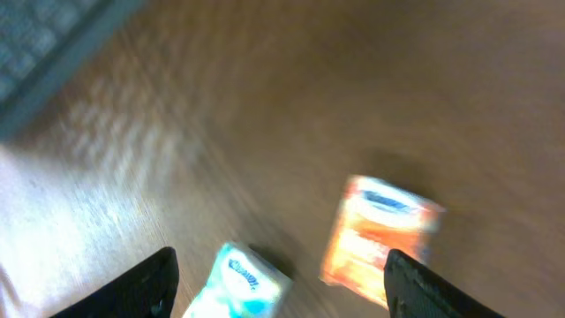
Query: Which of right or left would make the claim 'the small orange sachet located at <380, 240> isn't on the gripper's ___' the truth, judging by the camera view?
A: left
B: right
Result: A
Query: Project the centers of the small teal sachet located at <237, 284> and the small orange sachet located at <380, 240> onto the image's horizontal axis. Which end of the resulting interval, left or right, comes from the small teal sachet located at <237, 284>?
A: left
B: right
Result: A
